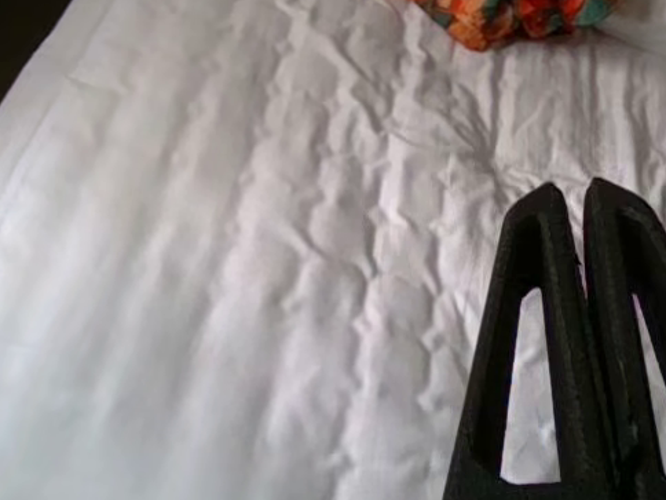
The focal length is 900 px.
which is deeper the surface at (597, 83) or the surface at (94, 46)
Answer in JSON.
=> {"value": "surface at (597, 83)"}
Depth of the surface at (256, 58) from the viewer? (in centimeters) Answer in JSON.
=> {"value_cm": 95.6}
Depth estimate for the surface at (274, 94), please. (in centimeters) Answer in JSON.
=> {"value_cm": 92.9}
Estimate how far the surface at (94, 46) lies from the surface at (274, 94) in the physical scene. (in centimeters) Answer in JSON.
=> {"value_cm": 17.5}
